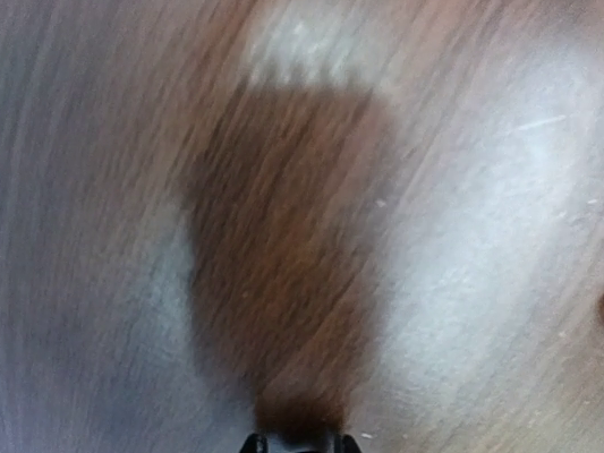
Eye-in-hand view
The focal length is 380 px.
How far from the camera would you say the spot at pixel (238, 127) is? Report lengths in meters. It's roughly 0.070 meters from the lens.
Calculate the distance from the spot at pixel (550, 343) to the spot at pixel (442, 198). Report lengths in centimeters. It's about 5.3 centimeters.
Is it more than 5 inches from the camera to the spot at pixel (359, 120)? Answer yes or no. No
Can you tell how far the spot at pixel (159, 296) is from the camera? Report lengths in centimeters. Depth: 8.0 centimeters.
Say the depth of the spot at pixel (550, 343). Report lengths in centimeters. About 8.4 centimeters from the camera.
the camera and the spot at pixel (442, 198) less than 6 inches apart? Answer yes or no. Yes
